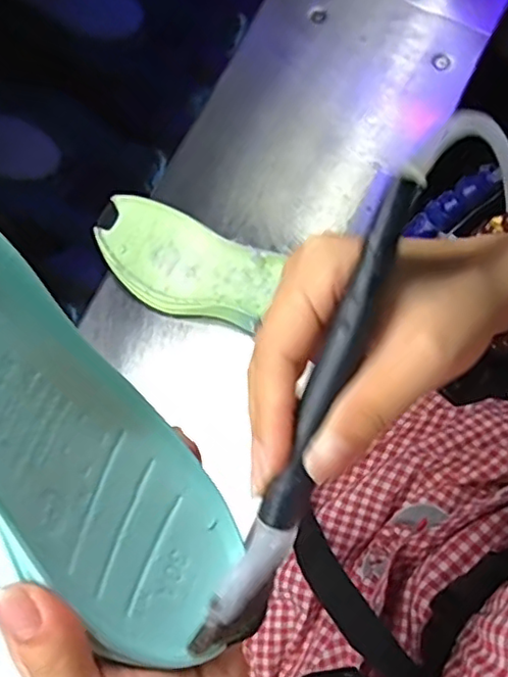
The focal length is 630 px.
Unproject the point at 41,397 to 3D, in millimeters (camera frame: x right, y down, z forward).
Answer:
(-69, 20, 210)

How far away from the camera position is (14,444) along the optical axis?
19.6cm

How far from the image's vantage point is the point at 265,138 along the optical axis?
0.675 m

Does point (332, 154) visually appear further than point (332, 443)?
Yes

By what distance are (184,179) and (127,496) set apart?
0.474 meters

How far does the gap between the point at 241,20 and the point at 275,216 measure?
0.275m

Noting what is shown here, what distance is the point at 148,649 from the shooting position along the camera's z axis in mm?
210

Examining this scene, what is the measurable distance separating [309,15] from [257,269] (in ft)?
1.011

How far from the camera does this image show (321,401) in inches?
7.96

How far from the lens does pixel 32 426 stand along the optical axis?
8.07 inches

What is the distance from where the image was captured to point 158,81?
0.742m

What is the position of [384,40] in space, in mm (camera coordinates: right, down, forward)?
(142, -317, 708)

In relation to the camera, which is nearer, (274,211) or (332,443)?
(332,443)

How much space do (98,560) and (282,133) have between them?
550 millimetres

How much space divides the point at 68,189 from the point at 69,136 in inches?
2.19

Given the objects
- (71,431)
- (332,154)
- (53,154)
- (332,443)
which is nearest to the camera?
(332,443)

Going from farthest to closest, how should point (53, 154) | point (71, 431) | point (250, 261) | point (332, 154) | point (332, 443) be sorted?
point (53, 154), point (332, 154), point (250, 261), point (71, 431), point (332, 443)

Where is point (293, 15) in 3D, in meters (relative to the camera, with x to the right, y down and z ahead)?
(0.044, -0.342, 0.715)

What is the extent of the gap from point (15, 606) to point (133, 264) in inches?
17.90

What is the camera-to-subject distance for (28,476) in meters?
0.198

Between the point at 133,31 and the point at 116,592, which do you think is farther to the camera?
the point at 133,31

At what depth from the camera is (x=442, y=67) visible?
2.248 feet

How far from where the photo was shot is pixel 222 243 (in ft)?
1.994
